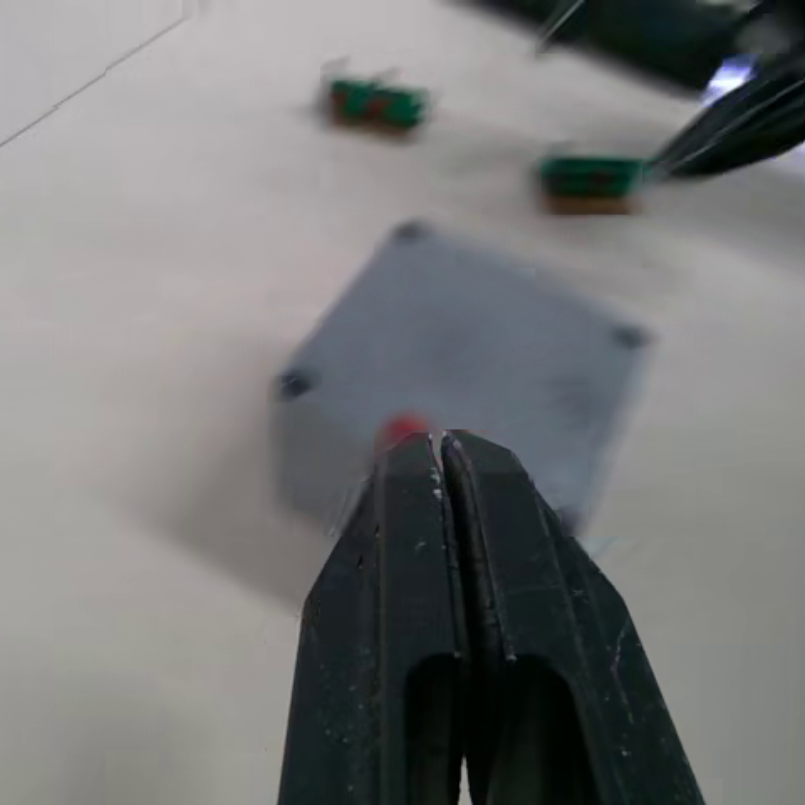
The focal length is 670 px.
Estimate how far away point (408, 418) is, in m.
0.154
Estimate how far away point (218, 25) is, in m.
0.349
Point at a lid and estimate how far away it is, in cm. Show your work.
Pixel: (485, 344)
Opposite edges: (299, 346), (600, 468)
Apparent span = √((600 − 299)² + (468 − 346)²) = 325 px
True span ≈ 7.8 cm
Depth = focal length × true span ÷ apparent span = 670 × 7.8 ÷ 325 = 16.1 cm
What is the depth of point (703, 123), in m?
0.236
